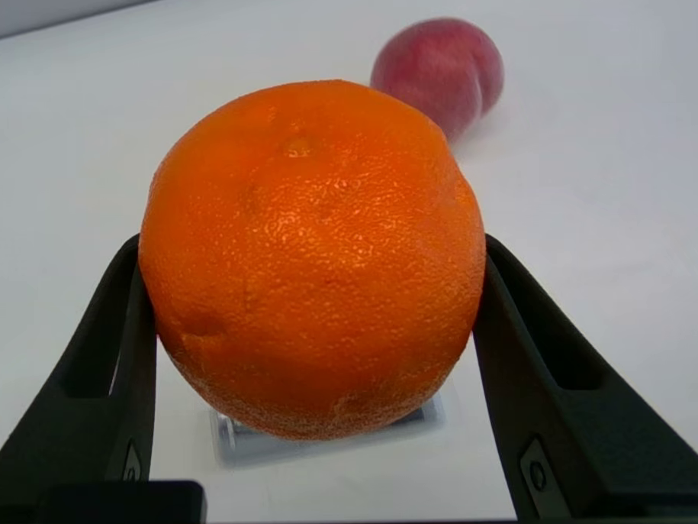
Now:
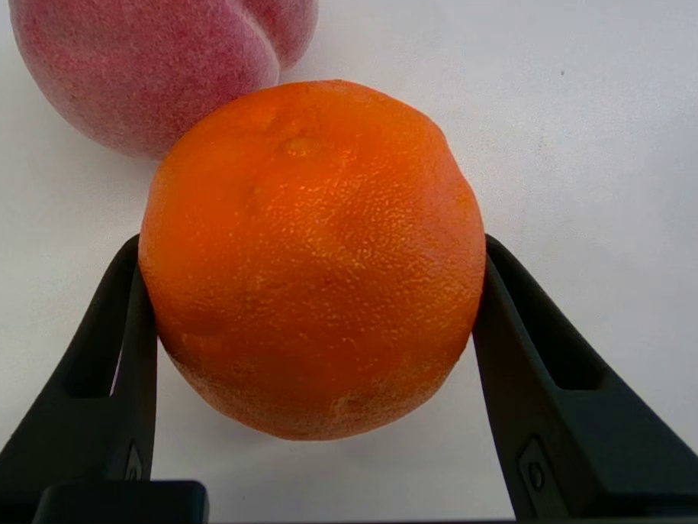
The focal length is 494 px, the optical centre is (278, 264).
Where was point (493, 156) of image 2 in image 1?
[576, 175]
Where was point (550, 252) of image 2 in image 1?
[601, 226]
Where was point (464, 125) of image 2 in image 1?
[561, 159]
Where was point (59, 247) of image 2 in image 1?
hidden
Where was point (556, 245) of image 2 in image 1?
[605, 223]
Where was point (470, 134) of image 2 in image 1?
[564, 163]
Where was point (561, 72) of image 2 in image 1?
[618, 141]
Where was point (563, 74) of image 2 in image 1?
[619, 142]
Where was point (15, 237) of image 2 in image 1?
hidden
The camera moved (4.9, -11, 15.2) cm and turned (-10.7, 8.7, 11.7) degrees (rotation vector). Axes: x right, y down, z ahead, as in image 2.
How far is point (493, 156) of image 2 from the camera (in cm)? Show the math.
Match in image 1: (576, 175)
Lens distortion: small
Without the rotation = (576, 175) rotated by (10.7, -8.7, -11.7) degrees = (464, 34)
Disparity in y = 34 - 156 = -122 px
Pixels from centre = 34 - 264 = -230 px
Depth = (focal length * move down - pixels from centre * move ahead) / disparity = (494 * (-11) - (-230) * 15.2) / (-122) = (-5434 - (-3496)) / (-122) = -1938 / (-122) = 15.9 cm
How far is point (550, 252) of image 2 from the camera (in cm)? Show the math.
Match in image 1: (601, 226)
Lens distortion: small
Without the rotation = (601, 226) rotated by (10.7, -8.7, -11.7) degrees = (492, 82)
Disparity in y = 82 - 252 = -170 px
Pixels from centre = 82 - 264 = -182 px
Depth = (focal length * move down - pixels from centre * move ahead) / disparity = (494 * (-11) - (-182) * 15.2) / (-170) = (-5434 - (-2766.4)) / (-170) = -2667.6 / (-170) = 15.7 cm
